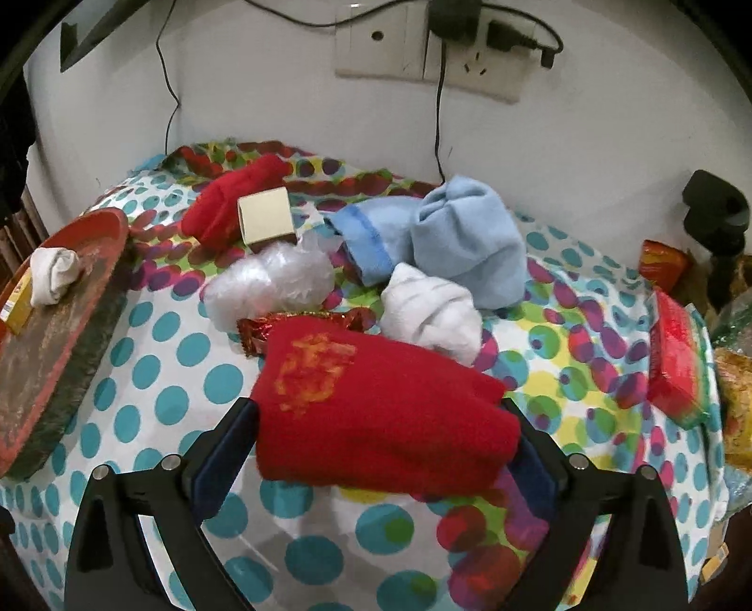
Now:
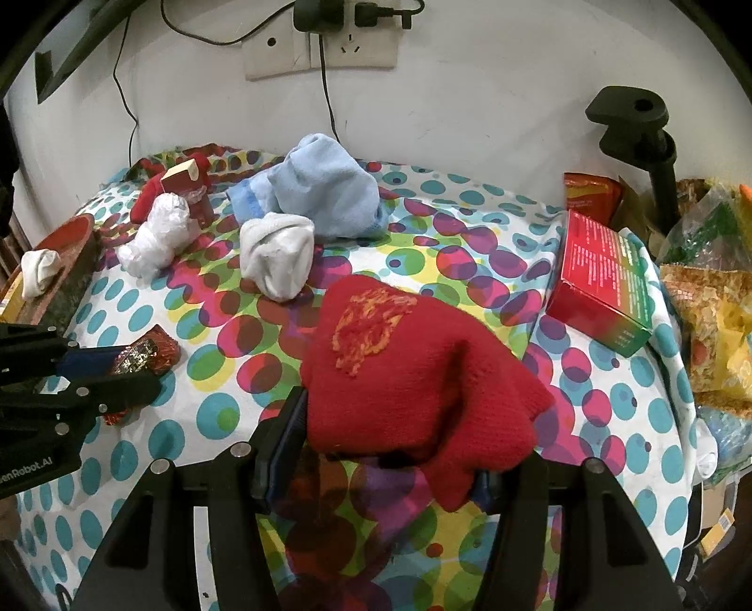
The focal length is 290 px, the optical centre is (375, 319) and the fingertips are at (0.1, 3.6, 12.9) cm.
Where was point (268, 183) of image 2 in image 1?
[400, 225]
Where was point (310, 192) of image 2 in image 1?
[476, 259]
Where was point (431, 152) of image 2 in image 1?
[535, 199]
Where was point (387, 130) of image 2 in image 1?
[496, 168]
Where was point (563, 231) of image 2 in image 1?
[651, 308]
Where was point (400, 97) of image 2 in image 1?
[516, 136]
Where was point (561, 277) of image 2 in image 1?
[661, 368]
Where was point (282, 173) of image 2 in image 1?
[438, 226]
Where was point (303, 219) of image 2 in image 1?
[465, 291]
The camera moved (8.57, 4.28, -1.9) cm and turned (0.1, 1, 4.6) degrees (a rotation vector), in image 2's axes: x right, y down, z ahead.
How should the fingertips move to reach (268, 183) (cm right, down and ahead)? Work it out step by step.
Match in image 1: (400, 225)
Lens distortion: too large to triangulate
Depth by eye ≈ 18.8 cm
Right of the camera ≈ -8.0 cm
Down from the camera ≈ -10.1 cm
Offset = (right, down, depth) - fingertips = (-8.0, -10.1, 18.8) - (0.1, 3.6, 12.9) = (-8.1, -13.7, 5.9) cm
Would closing now pinch that exact spot? no
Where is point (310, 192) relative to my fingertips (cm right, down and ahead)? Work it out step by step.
Match in image 1: (476, 259)
Lens distortion: too large to triangulate
Depth by eye ≈ 16.0 cm
Right of the camera ≈ -3.9 cm
Down from the camera ≈ -7.7 cm
Offset = (right, down, depth) - fingertips = (-3.9, -7.7, 16.0) - (0.1, 3.6, 12.9) = (-4.0, -11.3, 3.1) cm
Would closing now pinch that exact spot? no
